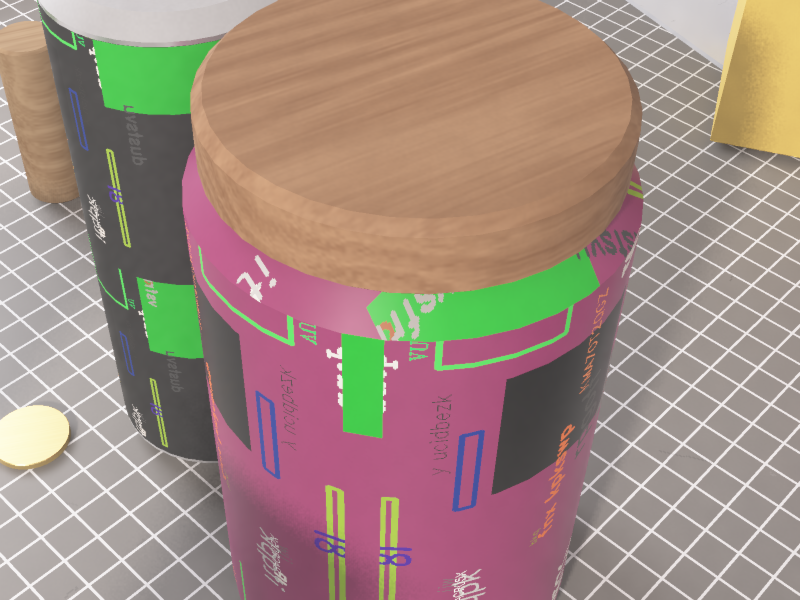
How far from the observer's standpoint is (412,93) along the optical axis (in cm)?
18.6

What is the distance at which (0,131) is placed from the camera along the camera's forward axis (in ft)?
1.340

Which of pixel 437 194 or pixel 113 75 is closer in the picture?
pixel 437 194

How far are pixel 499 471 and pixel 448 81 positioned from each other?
68mm

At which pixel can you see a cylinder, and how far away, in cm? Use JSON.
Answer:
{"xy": [36, 112], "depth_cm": 35.4}

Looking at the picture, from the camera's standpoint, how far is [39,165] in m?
0.369

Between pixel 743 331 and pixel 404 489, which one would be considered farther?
pixel 743 331

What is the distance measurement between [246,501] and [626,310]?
0.534ft

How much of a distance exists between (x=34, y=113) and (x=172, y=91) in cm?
15.3

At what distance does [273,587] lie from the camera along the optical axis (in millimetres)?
241

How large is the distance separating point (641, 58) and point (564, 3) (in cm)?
4.9

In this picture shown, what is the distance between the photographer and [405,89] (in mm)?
187

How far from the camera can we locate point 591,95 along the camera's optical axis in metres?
0.187

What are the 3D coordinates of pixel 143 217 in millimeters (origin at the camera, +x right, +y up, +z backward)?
(-54, 17, -243)

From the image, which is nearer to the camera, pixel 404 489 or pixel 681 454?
pixel 404 489

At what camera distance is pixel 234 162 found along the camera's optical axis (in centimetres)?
17.3

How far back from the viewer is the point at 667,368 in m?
0.334

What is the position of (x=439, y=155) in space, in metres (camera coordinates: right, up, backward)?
(0.006, 0.022, -0.175)
